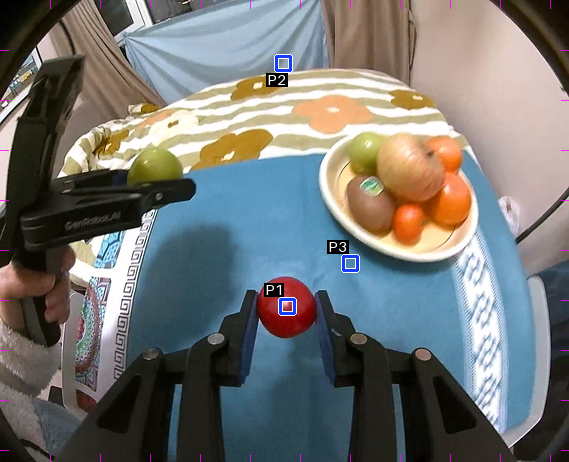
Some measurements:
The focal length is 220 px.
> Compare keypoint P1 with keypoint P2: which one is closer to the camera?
keypoint P1
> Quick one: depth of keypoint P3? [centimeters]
Depth: 21.5 cm.
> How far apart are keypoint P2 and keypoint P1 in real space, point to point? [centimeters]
154.5 cm
